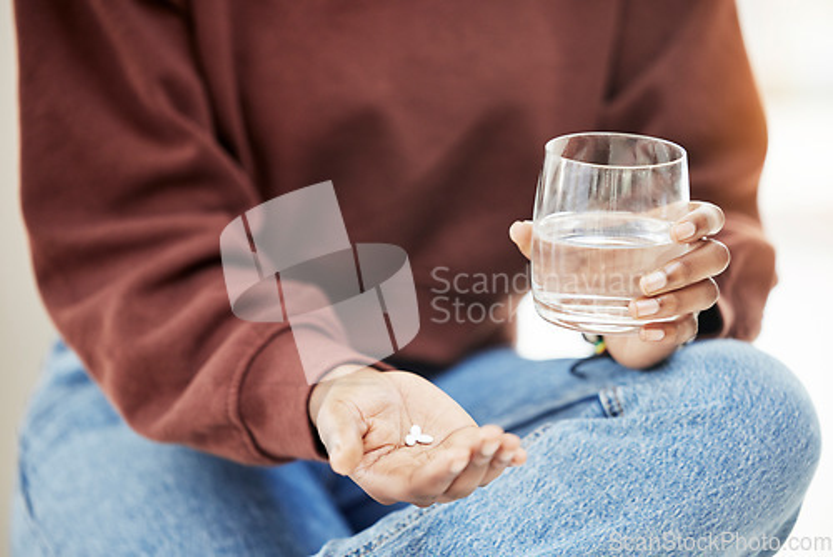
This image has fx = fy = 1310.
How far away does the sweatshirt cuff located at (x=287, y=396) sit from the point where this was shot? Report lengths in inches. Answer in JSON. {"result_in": 28.5}
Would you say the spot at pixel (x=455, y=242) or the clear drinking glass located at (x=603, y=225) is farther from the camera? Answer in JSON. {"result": "spot at pixel (x=455, y=242)"}
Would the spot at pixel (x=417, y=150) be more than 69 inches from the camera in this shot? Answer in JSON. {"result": false}
